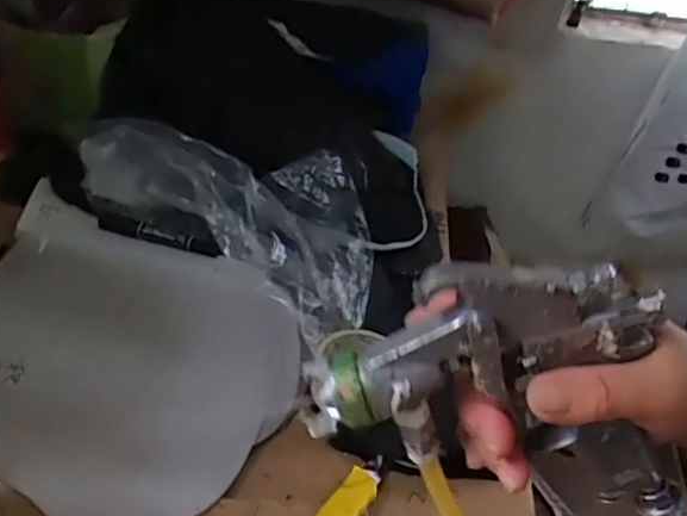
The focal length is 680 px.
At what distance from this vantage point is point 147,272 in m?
0.699

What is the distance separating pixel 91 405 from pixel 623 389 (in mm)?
539

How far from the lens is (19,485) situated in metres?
0.613

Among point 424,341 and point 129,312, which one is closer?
point 424,341

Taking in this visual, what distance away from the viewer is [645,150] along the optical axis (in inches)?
44.24

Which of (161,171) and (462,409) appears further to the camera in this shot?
(161,171)

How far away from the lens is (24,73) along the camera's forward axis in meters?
0.879

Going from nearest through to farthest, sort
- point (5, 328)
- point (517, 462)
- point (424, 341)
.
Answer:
point (424, 341)
point (517, 462)
point (5, 328)

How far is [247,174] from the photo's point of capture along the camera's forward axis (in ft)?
2.425

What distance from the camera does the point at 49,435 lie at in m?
0.638

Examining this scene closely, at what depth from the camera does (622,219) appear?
3.951ft

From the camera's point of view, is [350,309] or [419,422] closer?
[419,422]

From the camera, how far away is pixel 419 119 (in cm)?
119.5

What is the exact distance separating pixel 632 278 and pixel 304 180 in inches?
34.98

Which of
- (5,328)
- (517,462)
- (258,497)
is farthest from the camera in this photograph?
(5,328)

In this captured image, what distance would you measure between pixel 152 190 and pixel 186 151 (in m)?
0.065

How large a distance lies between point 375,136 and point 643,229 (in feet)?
1.937

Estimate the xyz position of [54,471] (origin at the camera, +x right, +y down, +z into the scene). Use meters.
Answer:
(-0.268, 0.198, 0.627)

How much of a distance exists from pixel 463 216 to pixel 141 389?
804 millimetres

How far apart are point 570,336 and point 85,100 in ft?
2.696

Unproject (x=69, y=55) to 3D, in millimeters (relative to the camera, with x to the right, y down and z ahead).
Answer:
(-343, -254, 857)

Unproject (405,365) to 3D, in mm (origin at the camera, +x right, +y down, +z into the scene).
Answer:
(24, 41, 260)

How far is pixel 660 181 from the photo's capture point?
1133 millimetres
